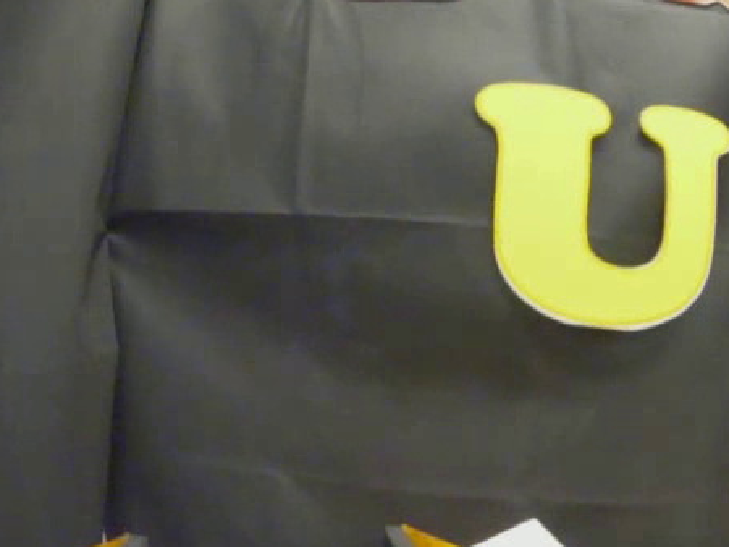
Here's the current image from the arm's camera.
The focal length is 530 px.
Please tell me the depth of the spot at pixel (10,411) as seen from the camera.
21.5 inches.

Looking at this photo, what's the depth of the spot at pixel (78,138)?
25.8 inches.

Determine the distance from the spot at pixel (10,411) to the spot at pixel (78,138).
18.2 inches.

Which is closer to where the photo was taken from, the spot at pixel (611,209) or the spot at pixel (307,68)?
The spot at pixel (611,209).

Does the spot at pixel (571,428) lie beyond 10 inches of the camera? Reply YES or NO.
YES.

